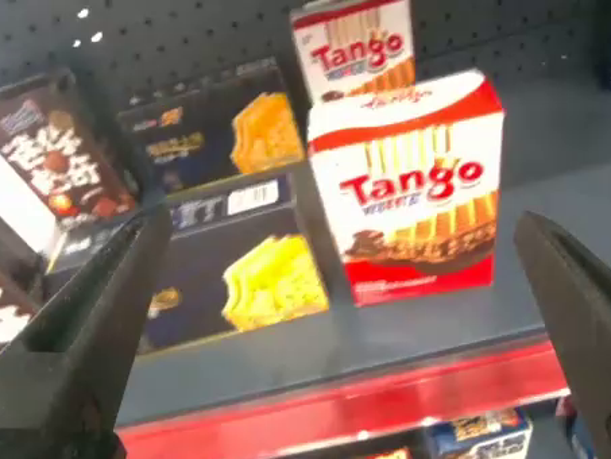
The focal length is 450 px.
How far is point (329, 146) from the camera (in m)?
0.231
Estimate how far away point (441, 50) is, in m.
0.451
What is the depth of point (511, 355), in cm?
28.2
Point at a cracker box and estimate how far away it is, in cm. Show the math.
Pixel: (405, 142)
Edge pixels: (325, 211), (498, 173)
Size in pixels = √((498 - 325)² + (211 - 173)²) = 177 px
Actual size ≈ 9.7 cm
Depth = focal length · actual size / size in pixels = 450 · 9.7 / 177 = 24.7 cm
